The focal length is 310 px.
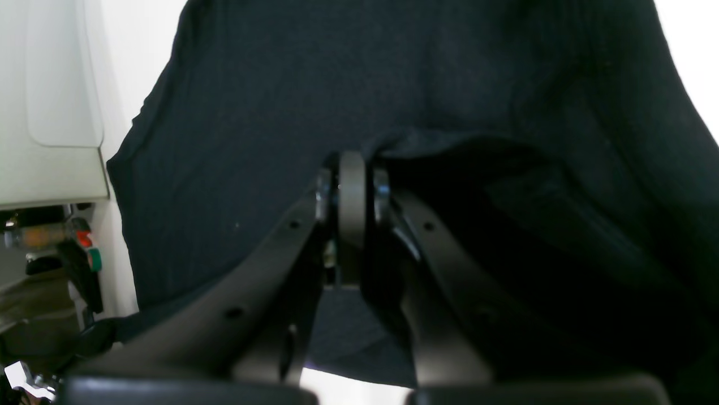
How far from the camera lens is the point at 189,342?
51mm

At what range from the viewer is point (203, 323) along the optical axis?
5.5 centimetres

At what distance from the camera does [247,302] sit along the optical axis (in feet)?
0.195

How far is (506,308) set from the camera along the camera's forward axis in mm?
58

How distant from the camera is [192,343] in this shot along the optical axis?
0.051 metres

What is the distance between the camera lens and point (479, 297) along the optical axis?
0.198ft

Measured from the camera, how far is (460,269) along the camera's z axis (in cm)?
6.7
